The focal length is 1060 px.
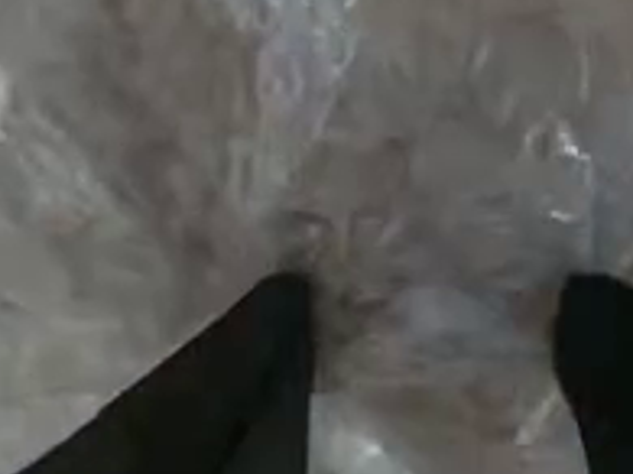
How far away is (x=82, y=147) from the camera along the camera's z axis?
0.291 ft

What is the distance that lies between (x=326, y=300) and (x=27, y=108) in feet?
0.096

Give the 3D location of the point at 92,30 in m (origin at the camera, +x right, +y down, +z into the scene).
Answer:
(-0.018, -0.017, 0.085)

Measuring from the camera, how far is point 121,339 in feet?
0.310

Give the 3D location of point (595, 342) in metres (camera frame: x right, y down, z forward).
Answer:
(0.025, 0.009, 0.093)

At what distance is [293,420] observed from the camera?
87 mm

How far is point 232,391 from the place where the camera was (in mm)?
77

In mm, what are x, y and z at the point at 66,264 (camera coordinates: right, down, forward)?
(-21, 2, 92)

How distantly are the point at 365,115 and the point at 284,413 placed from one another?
1.00 inches

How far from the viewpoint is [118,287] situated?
0.093 meters

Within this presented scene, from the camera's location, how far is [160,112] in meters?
0.088

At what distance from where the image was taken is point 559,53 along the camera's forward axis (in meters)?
0.087

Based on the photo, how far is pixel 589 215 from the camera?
0.093 meters

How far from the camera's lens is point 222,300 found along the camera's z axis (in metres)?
0.090
